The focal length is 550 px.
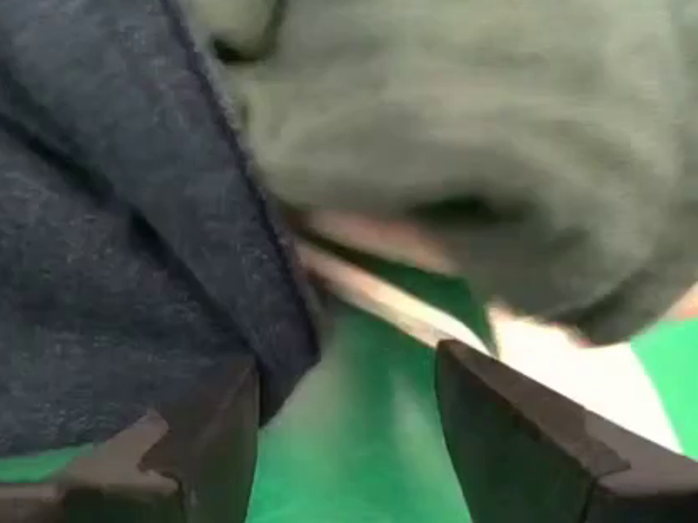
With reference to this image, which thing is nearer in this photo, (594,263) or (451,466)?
(594,263)

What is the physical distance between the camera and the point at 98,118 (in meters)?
0.10

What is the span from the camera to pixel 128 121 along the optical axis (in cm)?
9.6

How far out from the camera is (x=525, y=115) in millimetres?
86

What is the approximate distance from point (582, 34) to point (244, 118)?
58 mm

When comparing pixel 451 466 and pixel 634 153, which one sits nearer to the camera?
pixel 634 153

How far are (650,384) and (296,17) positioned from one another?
12.5cm

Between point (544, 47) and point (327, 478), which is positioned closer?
point (544, 47)

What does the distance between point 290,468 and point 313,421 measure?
1.1cm

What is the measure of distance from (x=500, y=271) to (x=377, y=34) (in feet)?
0.15

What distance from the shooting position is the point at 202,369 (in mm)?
111

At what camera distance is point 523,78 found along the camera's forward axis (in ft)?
0.29

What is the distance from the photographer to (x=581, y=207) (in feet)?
0.28

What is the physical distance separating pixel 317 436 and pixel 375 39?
83mm

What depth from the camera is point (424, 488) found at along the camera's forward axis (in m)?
0.13

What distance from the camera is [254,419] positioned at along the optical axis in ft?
0.22

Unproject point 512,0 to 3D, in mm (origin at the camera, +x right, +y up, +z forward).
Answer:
(25, 41, 88)

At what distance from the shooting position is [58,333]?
0.355ft

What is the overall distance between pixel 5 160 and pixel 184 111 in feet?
0.12

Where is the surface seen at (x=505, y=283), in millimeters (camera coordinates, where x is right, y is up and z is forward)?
(28, -4, 99)

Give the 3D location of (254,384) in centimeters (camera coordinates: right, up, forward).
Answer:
(-1.4, -1.8, 7.7)
